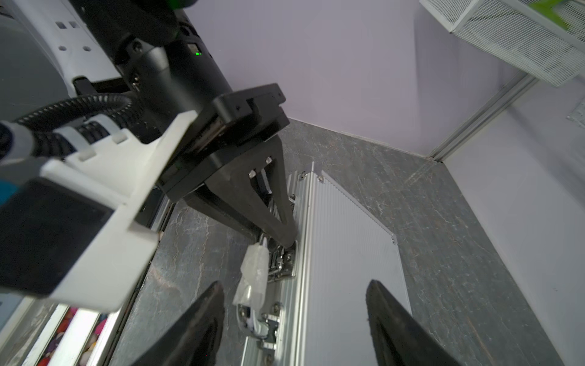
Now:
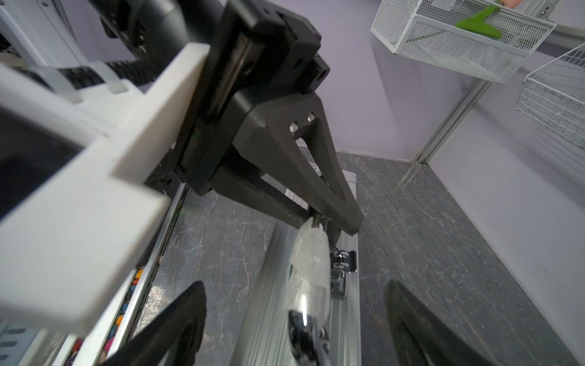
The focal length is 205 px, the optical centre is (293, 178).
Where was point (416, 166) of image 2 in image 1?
[431, 163]
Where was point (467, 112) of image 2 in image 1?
[498, 113]
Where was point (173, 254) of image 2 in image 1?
[175, 232]
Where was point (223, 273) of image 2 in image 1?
[230, 258]
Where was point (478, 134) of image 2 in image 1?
[508, 138]
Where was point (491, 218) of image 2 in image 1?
[505, 229]
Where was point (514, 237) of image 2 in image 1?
[527, 251]
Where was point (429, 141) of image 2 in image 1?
[450, 139]
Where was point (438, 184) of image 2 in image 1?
[453, 185]
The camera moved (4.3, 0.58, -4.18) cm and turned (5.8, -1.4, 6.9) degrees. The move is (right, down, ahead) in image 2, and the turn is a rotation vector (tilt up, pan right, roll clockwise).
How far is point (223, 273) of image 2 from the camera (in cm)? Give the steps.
Same point in image 1: (230, 258)
Lens distortion: small, but non-square pixels can throw off triangulation
Depth by eye ≈ 32.3 cm
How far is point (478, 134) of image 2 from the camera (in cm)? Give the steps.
Same point in image 1: (508, 138)
Lens distortion: small
With the camera's turn undone = (508, 138) rotated by (-5.8, 1.4, -6.9) degrees = (509, 133)
Disparity in x = 509 - 478 = 31 px
Pixels from centre = 509 - 293 = 216 px
Depth = (focal length × move right - pixels from centre × move ahead) / disparity = (205 × 4.3 - 216 × (-4.18)) / 31 = (881.5 - (-902.88)) / 31 = 1784.38 / 31 = 57.6 cm
